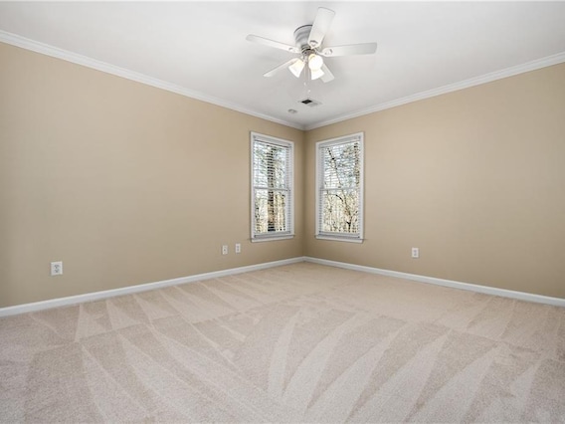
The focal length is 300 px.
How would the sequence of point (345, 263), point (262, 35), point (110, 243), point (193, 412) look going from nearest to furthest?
1. point (193, 412)
2. point (262, 35)
3. point (110, 243)
4. point (345, 263)

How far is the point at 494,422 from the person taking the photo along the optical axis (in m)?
1.33

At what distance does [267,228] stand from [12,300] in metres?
3.11

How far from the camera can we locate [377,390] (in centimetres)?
157

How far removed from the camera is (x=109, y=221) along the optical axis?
10.5ft

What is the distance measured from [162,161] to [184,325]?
2.02m

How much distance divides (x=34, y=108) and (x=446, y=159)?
4.43 meters

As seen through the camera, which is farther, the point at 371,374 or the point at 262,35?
the point at 262,35

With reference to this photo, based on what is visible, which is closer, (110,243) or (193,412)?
(193,412)

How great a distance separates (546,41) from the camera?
261 cm

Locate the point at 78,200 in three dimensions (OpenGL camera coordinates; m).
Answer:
(-2.05, 0.11, -2.99)

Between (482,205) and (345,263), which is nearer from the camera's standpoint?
(482,205)

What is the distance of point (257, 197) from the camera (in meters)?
4.70

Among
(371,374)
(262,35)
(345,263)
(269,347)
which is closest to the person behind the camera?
(371,374)

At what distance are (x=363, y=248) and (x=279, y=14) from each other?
3287 millimetres

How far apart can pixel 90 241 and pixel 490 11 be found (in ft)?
13.4

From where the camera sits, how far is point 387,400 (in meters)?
1.49

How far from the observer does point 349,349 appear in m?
2.02

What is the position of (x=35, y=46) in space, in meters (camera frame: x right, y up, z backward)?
(-2.26, 1.51, -2.74)

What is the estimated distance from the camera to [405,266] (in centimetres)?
403

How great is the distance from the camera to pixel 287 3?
218 centimetres

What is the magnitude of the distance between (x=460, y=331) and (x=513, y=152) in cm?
209

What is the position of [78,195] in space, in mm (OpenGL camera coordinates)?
(-2046, 164, -2994)
